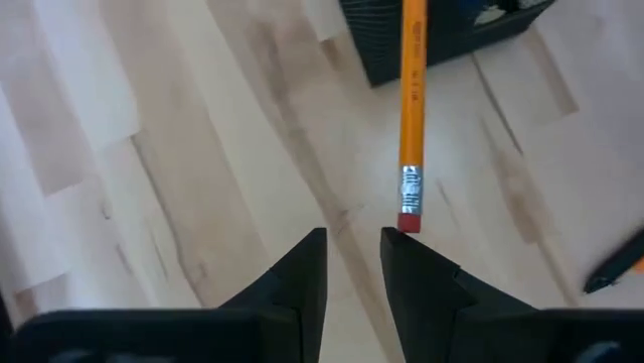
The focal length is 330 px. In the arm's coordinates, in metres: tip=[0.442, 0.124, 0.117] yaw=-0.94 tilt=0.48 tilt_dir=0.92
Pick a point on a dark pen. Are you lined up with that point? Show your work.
Dark pen: pixel (627, 256)
Going straight down, the gripper lands at: (364, 231)
Offset right in the image ≈ 0.160 m
Offset up in the image ≈ -0.015 m
Image right, in the arm's axes = (cos(yaw), sin(yaw)) = (cos(-0.94), sin(-0.94)) = (0.590, -0.808)
Image up, in the arm's axes = (-sin(yaw), cos(yaw)) = (0.808, 0.590)
Move = offset right · image right + offset up · image up = 0.160 · (0.590, -0.808) + (-0.015) · (0.808, 0.590) = (0.082, -0.138) m
Goal = tip + move = (0.442, 0.124) + (0.082, -0.138) = (0.524, -0.014) m
Length of the move = √(0.082² + (-0.138)²) = 0.161 m
Lined up (within 0.02 m)? 0.161 ≥ 0.02, so no
